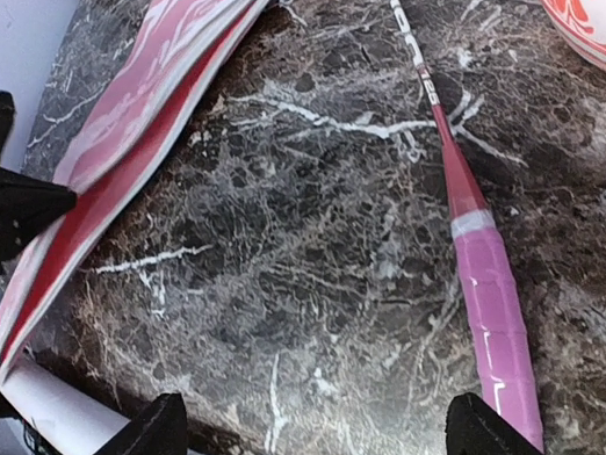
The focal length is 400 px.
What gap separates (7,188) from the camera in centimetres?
25.3

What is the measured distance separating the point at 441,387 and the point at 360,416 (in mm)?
52

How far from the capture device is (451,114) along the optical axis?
0.705ft

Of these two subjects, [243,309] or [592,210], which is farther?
[243,309]

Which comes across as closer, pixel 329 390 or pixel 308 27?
pixel 329 390

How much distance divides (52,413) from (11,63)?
648mm

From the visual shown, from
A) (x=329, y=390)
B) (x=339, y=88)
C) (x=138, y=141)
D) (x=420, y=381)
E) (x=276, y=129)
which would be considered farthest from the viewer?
(x=138, y=141)

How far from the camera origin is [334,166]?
0.822ft

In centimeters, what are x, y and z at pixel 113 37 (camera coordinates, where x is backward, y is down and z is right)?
(-47.5, -26.5, -27.0)

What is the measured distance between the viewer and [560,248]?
6.79 inches

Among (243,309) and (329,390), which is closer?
(329,390)

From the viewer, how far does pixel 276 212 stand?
10.55 inches

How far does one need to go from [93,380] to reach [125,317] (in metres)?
0.097

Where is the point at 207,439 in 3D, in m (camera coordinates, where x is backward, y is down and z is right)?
(-0.268, 0.161, -0.074)

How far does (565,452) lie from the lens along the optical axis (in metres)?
0.150

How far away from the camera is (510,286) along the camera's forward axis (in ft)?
0.548

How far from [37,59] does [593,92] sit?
0.861 meters

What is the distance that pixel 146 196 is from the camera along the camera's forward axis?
1.148 feet

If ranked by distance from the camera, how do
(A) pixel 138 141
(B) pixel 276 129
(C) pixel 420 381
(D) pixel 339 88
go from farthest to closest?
(A) pixel 138 141 > (B) pixel 276 129 > (D) pixel 339 88 > (C) pixel 420 381

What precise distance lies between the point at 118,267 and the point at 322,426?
246 mm

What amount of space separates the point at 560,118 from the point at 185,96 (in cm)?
27.7

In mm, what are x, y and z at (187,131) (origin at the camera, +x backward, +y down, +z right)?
(-335, -84, -102)

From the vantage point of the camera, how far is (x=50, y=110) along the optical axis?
21.83 inches
